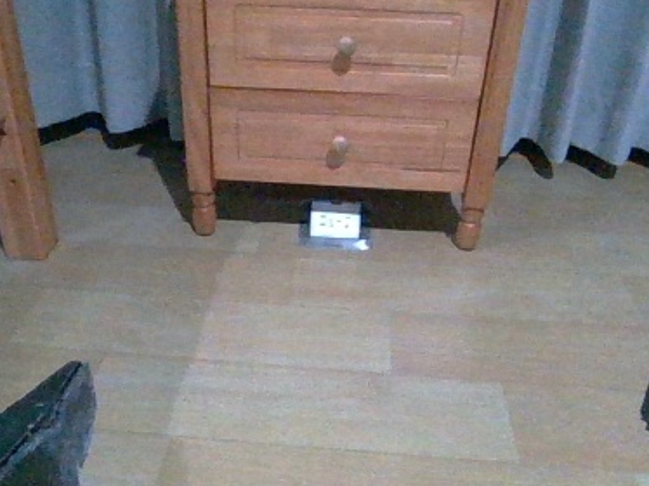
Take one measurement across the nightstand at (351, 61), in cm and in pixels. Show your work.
Physical span: about 43.6 cm
Edge pixels: (181, 57), (514, 65)
Span in pixels = sqrt((514 - 181)^2 + (65 - 57)^2) = 333 px
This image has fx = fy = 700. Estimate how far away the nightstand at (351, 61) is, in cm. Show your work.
Distance from the camera = focal length * physical span / span in pixels = 700 * 43.6 / 333 = 91.7 cm
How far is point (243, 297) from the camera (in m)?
0.989
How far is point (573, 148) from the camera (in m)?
1.419
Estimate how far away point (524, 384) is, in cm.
84.7
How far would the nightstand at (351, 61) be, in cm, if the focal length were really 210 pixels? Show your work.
Distance from the camera = focal length * physical span / span in pixels = 210 * 43.6 / 333 = 27.5 cm
